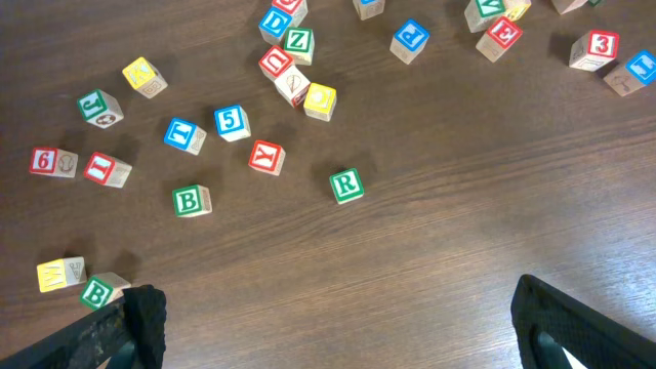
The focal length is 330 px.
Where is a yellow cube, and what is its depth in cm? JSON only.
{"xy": [59, 273], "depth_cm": 36.0}
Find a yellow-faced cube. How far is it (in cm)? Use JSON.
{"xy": [320, 104], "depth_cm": 37.2}
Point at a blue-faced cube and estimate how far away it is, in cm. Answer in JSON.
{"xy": [411, 37], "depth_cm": 37.6}
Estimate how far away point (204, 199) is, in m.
0.375
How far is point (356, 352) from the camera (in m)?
0.364
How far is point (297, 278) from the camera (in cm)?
37.7
